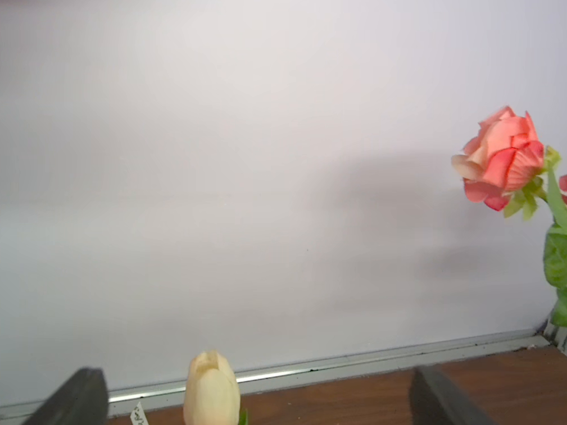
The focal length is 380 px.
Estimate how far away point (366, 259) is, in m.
0.56
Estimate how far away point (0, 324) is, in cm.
47.3
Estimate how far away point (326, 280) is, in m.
0.56
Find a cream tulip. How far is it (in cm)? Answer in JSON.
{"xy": [213, 398], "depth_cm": 21.7}
